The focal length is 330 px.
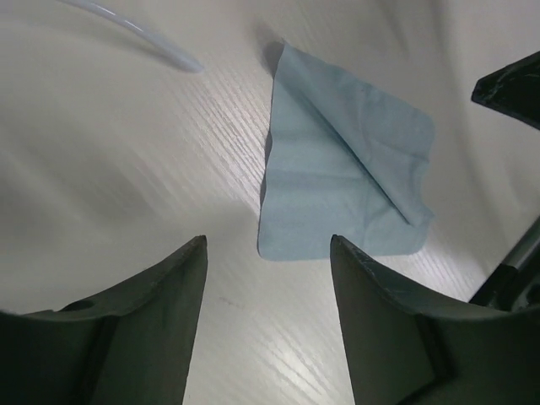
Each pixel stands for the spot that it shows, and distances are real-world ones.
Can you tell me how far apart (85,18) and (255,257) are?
0.447 feet

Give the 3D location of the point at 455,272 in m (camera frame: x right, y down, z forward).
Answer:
(0.150, 0.057, 0.263)

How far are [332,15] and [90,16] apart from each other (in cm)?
12.0

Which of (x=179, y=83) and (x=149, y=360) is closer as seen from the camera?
(x=149, y=360)

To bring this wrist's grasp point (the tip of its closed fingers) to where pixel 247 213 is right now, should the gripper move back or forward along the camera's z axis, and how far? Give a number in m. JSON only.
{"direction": "forward", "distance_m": 0.030}

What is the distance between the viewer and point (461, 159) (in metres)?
0.24

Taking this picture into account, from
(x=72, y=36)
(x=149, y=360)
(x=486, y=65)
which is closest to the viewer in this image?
(x=149, y=360)

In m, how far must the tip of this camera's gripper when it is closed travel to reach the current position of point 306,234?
0.05

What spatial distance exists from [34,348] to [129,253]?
4.57 inches

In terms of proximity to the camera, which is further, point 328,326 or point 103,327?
point 328,326

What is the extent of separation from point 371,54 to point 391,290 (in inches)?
6.26

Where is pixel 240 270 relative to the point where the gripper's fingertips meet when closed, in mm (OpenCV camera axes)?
(-14, 20, 34)

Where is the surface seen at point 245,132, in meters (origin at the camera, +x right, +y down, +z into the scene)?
(-0.013, -0.036, 0.172)

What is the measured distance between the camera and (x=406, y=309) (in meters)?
0.07

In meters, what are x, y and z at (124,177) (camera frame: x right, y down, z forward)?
(-0.067, -0.011, 0.152)

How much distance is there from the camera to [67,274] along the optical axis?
0.487 ft

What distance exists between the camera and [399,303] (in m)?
0.08

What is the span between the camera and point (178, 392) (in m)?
0.10

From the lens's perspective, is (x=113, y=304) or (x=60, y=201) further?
(x=60, y=201)

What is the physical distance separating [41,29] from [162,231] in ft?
0.32

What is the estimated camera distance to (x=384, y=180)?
0.705 feet

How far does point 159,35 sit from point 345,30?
10.2 cm

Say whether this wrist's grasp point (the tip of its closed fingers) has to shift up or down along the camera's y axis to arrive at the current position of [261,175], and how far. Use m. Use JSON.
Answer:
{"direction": "up", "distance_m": 0.033}

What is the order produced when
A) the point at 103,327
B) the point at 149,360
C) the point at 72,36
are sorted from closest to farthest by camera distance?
the point at 103,327 < the point at 149,360 < the point at 72,36

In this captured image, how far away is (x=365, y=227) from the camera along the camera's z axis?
21.6 centimetres

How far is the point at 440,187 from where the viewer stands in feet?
0.79

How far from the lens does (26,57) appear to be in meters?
0.13
